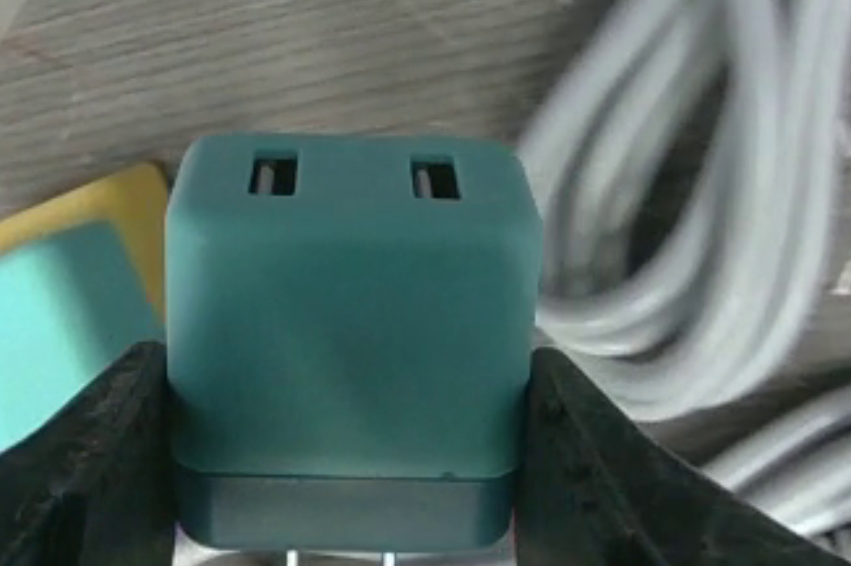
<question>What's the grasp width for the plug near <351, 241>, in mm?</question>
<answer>around 39 mm</answer>
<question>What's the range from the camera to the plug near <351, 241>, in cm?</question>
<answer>around 11.8 cm</answer>
